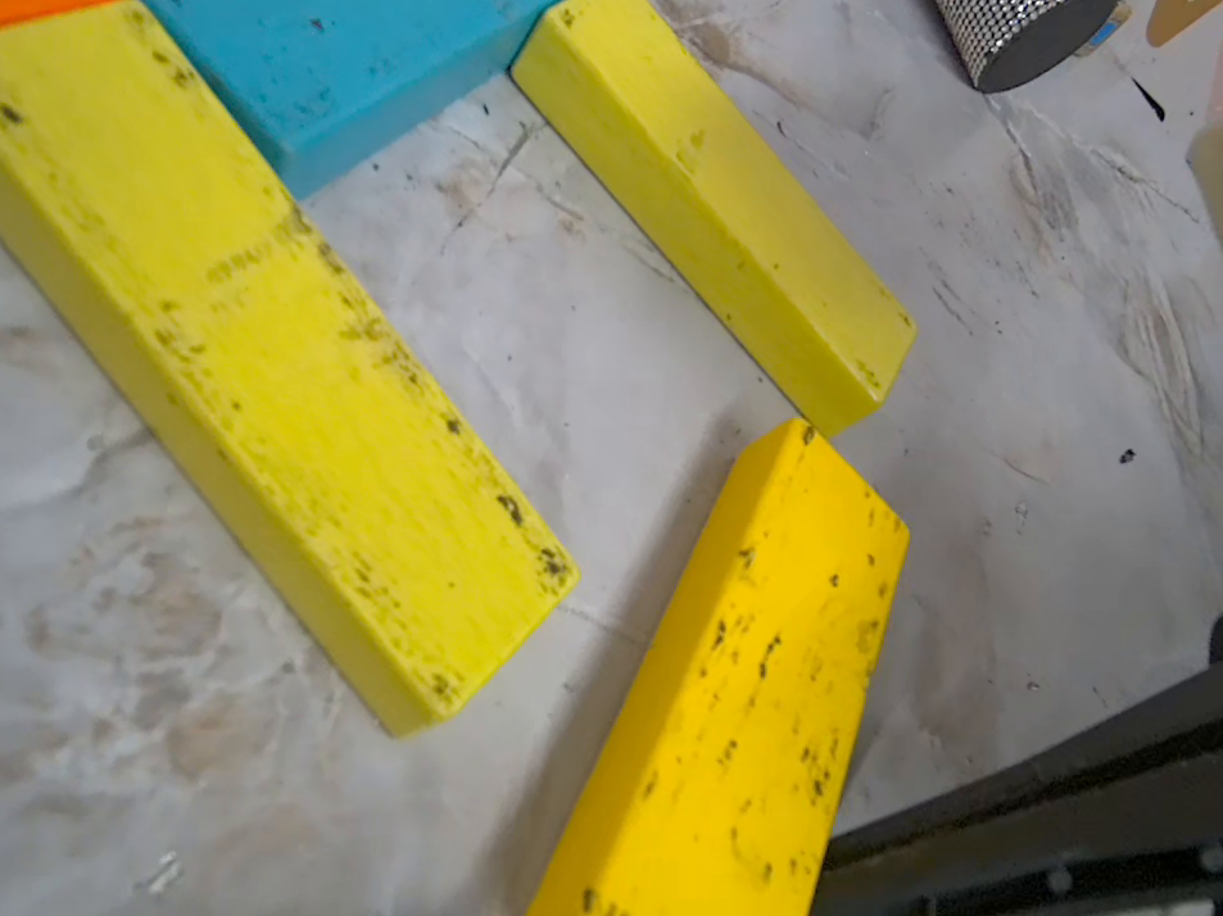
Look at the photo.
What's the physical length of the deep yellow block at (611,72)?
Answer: 8.8 centimetres, roughly.
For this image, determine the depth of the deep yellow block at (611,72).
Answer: 15.2 centimetres or so.
